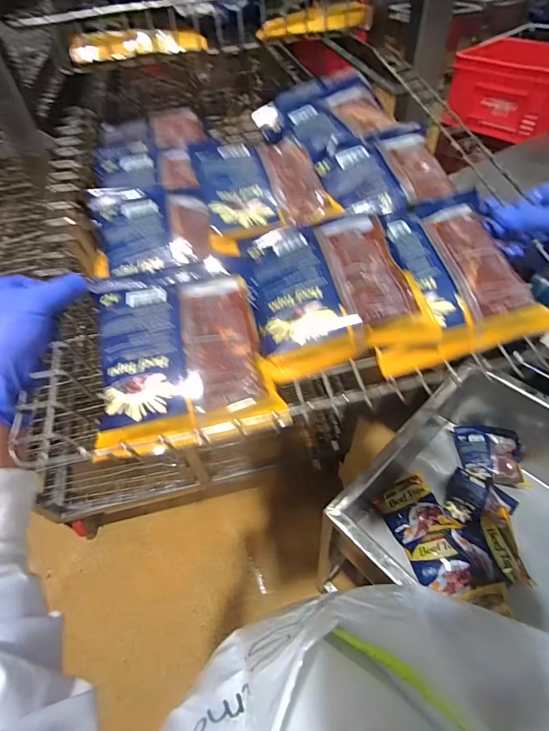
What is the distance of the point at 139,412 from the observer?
28.1cm

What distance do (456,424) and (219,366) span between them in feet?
2.98

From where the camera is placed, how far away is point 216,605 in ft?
4.13

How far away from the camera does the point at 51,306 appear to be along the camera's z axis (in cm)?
28.5

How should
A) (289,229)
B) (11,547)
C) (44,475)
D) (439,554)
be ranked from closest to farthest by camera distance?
1. (11,547)
2. (289,229)
3. (439,554)
4. (44,475)

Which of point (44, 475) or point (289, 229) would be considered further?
point (44, 475)

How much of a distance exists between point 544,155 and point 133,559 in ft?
6.55

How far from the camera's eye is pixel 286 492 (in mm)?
1517

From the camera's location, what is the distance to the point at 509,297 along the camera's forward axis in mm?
306

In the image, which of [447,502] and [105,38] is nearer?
[105,38]

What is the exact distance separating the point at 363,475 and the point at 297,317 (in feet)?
1.75

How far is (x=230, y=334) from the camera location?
0.31m

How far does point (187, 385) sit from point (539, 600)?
885 mm

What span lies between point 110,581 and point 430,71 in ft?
5.36

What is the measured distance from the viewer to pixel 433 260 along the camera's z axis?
33.1cm

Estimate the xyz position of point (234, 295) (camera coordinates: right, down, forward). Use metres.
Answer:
(-0.035, -0.062, 0.334)

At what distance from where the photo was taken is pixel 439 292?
0.32m

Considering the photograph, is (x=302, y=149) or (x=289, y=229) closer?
(x=289, y=229)

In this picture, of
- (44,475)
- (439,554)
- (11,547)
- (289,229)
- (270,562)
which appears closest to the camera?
(11,547)

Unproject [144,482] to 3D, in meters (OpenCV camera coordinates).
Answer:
(-0.438, 0.394, 1.267)

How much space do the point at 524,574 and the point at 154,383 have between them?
2.820ft

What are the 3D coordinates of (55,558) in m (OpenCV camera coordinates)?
(-0.814, 0.719, 1.398)

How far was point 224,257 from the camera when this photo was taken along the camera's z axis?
14.65 inches
